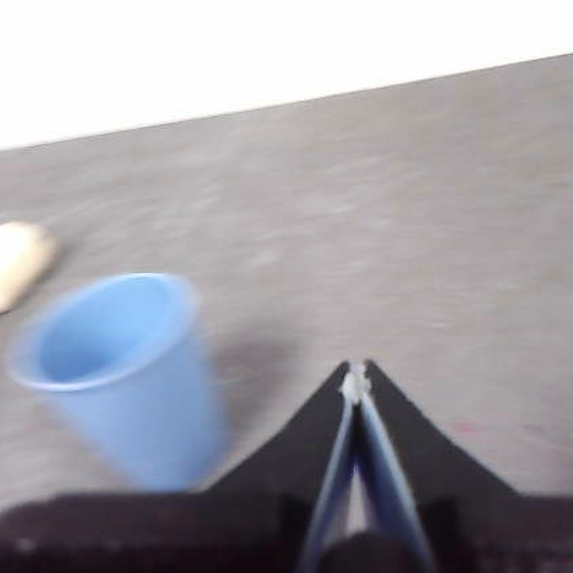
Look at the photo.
34 millimeters of clearance, enough for the cup at 168,418? Yes or no?
no

What is the length of the cup at 168,418 at its widest or tallest, whichever is longer?
120 millimeters.

